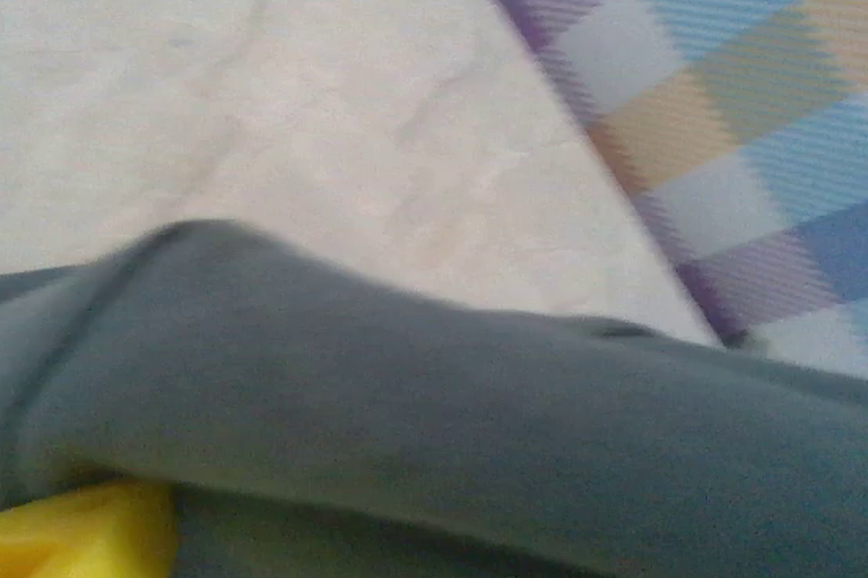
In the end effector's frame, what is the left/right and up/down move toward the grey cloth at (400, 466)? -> 0.5 cm right; 2.0 cm up
